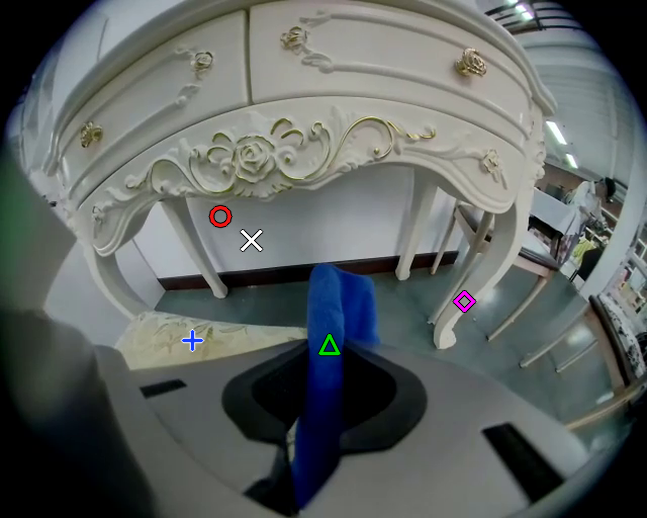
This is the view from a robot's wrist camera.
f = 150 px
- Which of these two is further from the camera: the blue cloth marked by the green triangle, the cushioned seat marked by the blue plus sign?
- My answer is the cushioned seat.
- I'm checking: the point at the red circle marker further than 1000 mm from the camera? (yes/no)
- No.
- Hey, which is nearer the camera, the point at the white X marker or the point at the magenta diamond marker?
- The point at the magenta diamond marker is the nearer one.
